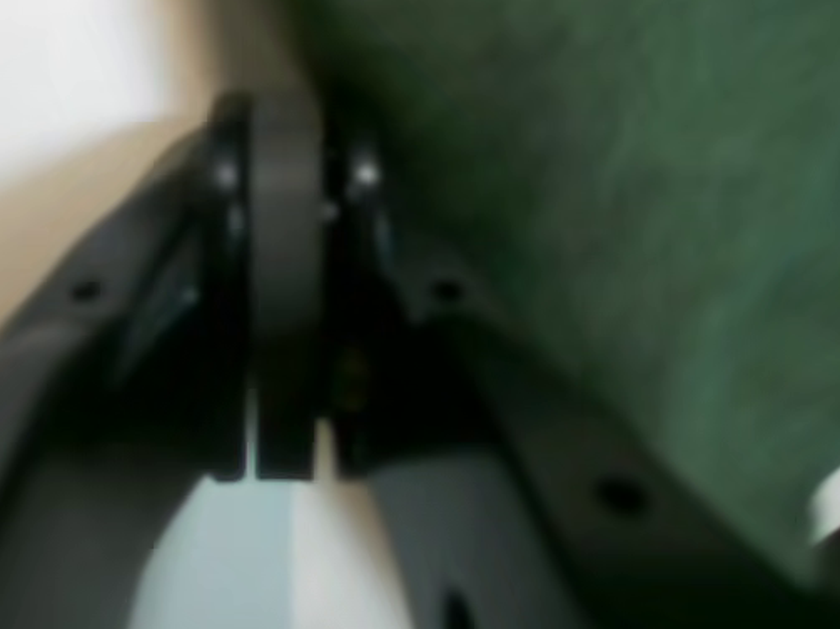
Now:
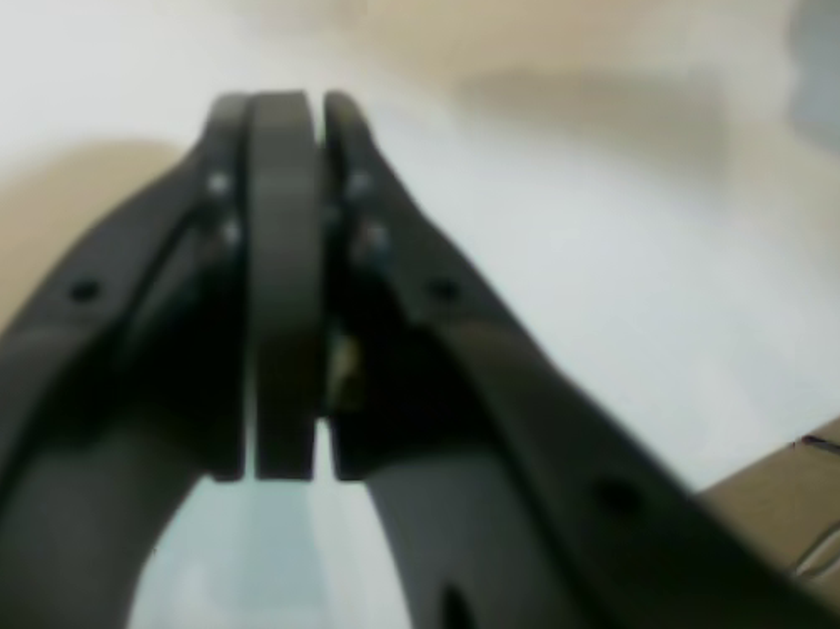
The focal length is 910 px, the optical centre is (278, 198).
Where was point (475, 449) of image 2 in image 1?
on the gripper
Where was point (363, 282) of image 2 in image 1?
on the gripper
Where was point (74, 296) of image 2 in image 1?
on the gripper
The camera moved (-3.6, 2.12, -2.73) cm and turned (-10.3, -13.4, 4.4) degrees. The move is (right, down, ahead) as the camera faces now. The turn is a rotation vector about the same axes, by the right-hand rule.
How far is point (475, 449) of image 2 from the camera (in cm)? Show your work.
Same point in image 1: it moves with the camera, so can't triangulate
Depth ≈ 7.2 cm
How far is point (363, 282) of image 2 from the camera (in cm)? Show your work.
Same point in image 1: it moves with the camera, so can't triangulate
Depth ≈ 9.4 cm
